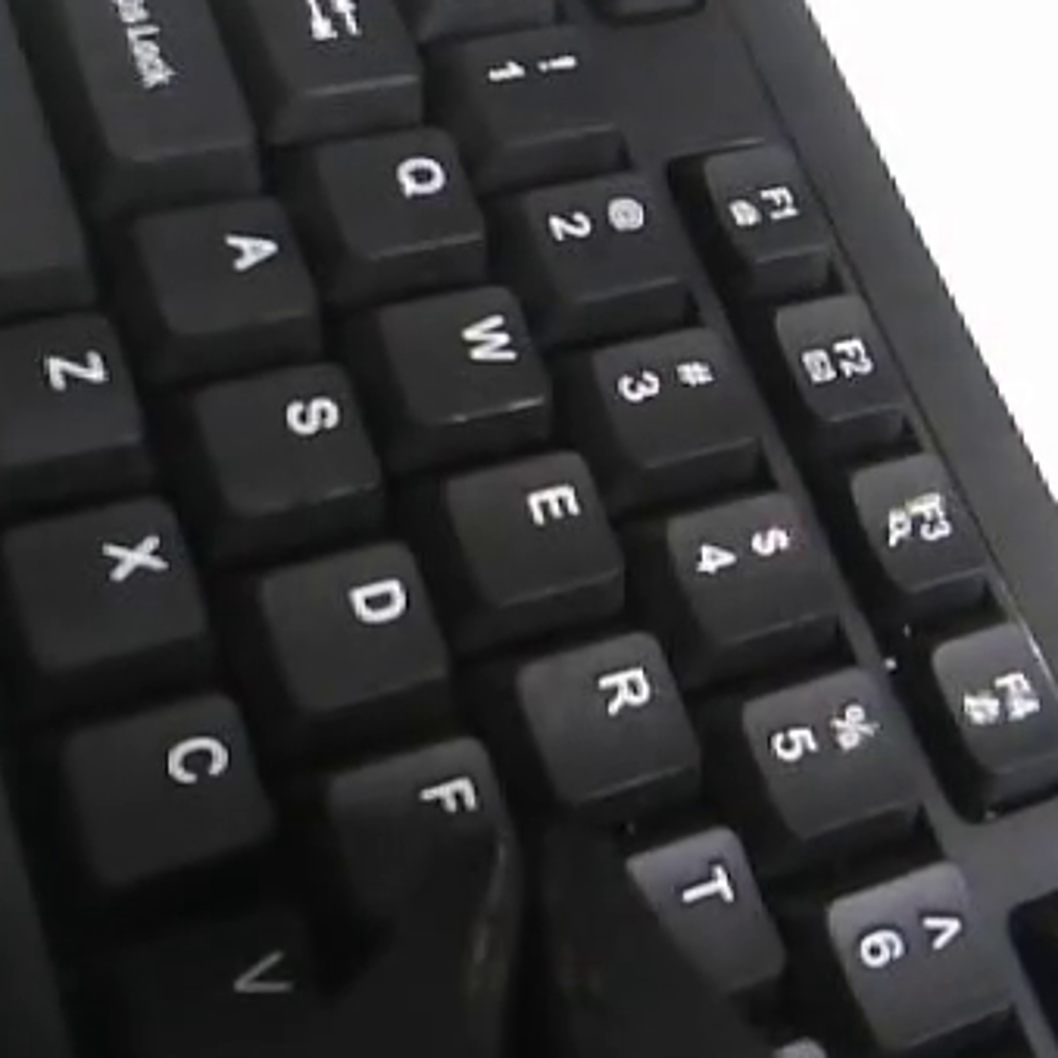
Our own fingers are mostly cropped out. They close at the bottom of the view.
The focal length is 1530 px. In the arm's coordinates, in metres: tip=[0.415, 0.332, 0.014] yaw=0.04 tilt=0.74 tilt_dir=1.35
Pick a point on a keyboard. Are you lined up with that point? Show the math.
Keyboard: at (185, 426)
Spot straight below the gripper: (504, 1034)
Offset right in the image ≈ -0.030 m
Offset up in the image ≈ 0.052 m
Image right, in the arm's axes = (cos(yaw), sin(yaw)) = (cos(0.04), sin(0.04)) = (0.999, 0.040)
Image up, in the arm's axes = (-sin(yaw), cos(yaw)) = (-0.040, 0.999)
Move = offset right * image right + offset up * image up = -0.030 * (0.999, 0.040) + 0.052 * (-0.040, 0.999) = (-0.032, 0.051) m
Goal = tip + move = (0.415, 0.332) + (-0.032, 0.051) = (0.383, 0.383) m
Length of the move = sqrt((-0.032)^2 + 0.051^2) = 0.060 m
Lined up (within 0.02 m)? 0.060 >= 0.02, so no
